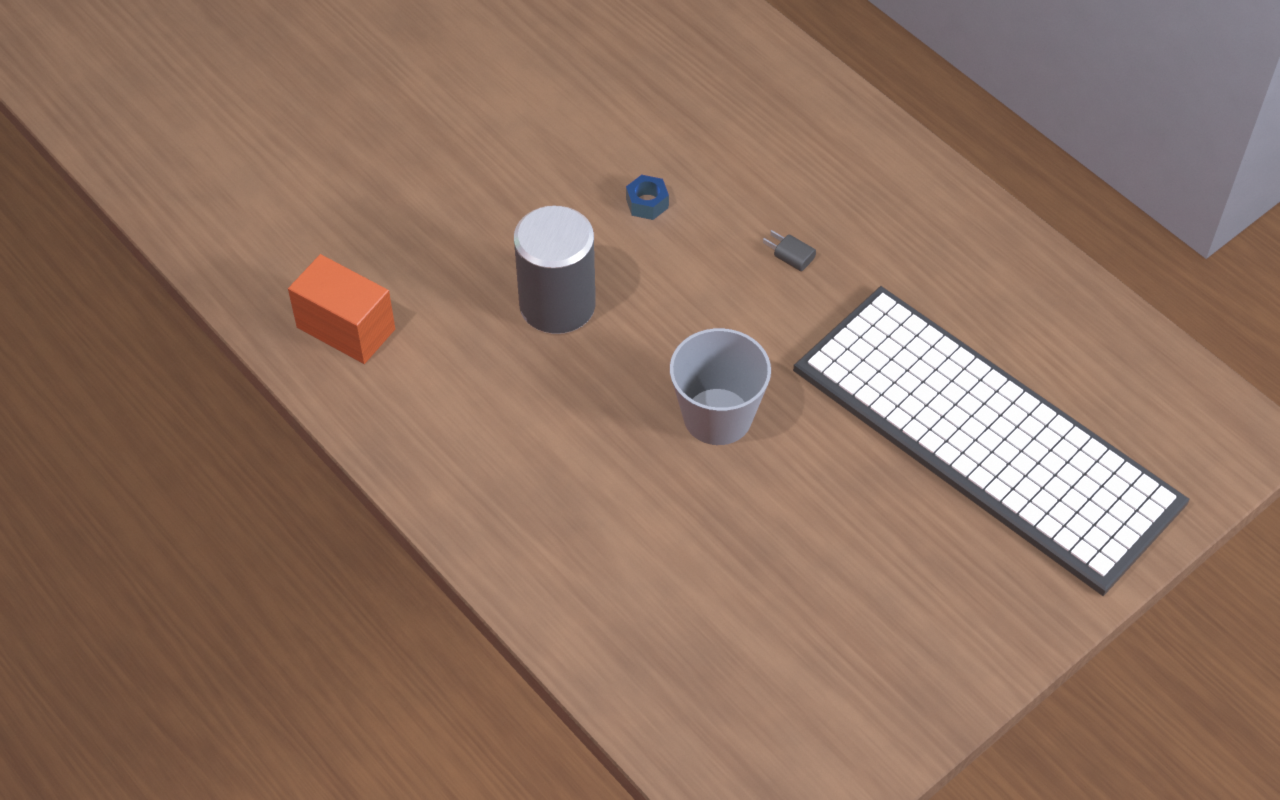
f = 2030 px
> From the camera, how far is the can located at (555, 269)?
about 1.86 meters
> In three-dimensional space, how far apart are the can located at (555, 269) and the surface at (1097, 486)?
about 0.53 meters
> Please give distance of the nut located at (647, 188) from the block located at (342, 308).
about 0.35 meters
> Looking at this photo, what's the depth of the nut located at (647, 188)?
about 2.04 meters
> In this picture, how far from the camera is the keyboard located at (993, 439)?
about 1.86 meters
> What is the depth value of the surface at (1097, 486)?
about 1.83 meters
